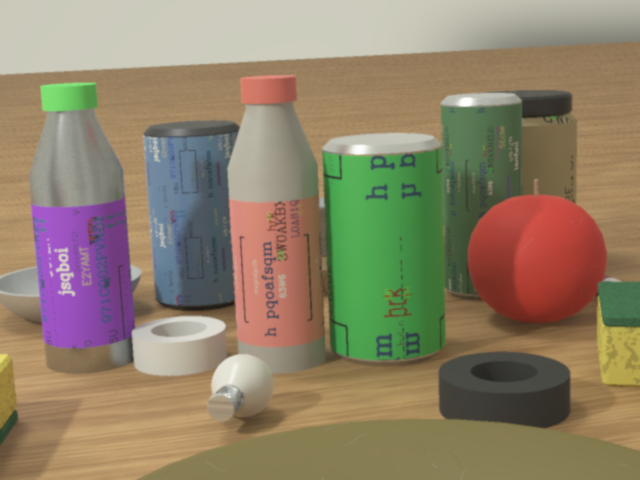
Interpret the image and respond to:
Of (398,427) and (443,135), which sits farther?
(443,135)

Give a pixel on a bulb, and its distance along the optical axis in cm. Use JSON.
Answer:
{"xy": [240, 388], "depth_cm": 51.6}

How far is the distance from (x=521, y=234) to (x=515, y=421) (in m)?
0.17

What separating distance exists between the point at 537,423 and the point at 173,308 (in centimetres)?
31.1

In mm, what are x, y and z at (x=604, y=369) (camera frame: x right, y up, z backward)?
(144, -65, -554)

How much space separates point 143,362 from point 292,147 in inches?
5.74

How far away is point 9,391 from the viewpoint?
20.81 inches

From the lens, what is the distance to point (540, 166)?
30.66 inches

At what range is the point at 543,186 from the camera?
0.78 meters

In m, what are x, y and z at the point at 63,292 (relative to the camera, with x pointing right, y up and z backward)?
(-0.141, -0.029, -0.604)

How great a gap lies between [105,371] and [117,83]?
123.58 inches

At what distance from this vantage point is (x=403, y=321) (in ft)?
1.95

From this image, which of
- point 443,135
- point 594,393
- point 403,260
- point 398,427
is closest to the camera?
point 398,427

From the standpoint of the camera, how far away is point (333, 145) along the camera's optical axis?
23.39 inches

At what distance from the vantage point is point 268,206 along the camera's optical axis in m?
0.58

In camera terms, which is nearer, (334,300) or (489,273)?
(334,300)

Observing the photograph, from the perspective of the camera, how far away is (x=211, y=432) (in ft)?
1.70

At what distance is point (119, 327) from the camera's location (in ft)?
2.03
